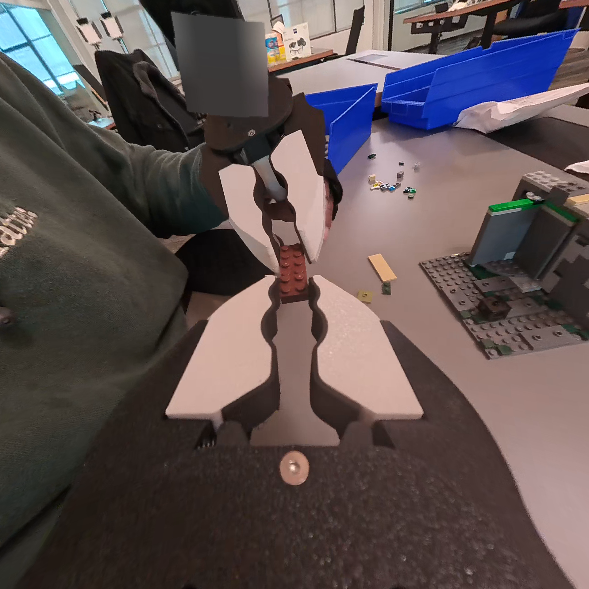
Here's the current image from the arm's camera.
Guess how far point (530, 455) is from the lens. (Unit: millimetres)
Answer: 159 mm
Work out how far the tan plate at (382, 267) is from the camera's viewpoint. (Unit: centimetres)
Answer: 29.7 cm
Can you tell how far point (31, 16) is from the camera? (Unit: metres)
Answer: 4.221 m
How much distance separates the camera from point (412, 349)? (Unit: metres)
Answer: 0.082 m
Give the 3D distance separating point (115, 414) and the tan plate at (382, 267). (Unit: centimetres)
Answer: 28.5 cm
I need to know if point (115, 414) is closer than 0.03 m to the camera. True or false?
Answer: False
